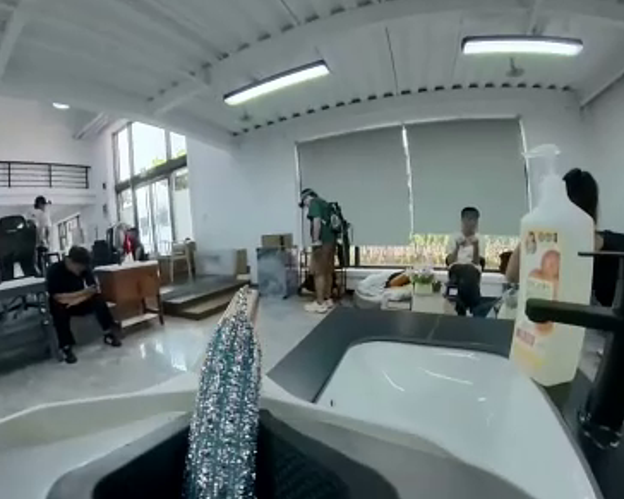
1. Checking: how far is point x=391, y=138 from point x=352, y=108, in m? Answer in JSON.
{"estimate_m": 0.72}
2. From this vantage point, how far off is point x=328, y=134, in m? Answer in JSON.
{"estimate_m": 3.96}
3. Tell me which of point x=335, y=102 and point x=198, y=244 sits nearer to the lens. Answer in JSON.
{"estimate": "point x=335, y=102"}
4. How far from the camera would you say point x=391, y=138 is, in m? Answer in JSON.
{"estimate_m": 3.71}
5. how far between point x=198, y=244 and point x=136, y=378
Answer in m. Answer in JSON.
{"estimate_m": 3.53}
